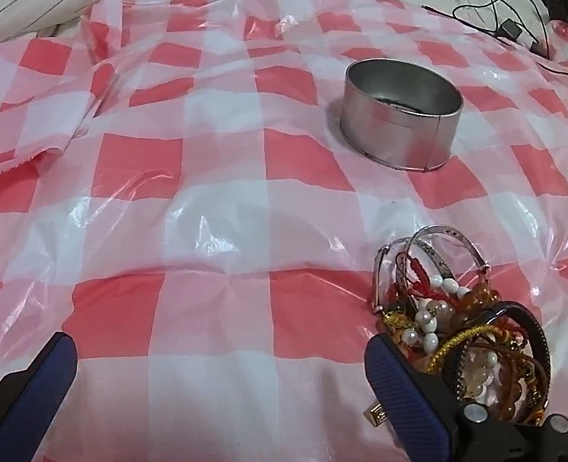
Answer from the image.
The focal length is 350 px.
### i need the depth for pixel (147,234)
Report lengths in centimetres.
18.5 centimetres

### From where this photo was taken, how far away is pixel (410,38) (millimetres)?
409 millimetres

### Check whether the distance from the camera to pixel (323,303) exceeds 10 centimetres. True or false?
true

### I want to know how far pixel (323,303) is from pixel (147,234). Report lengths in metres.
0.101 metres

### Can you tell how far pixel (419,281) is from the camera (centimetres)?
16.9 centimetres

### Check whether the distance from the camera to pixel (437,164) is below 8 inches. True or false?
false

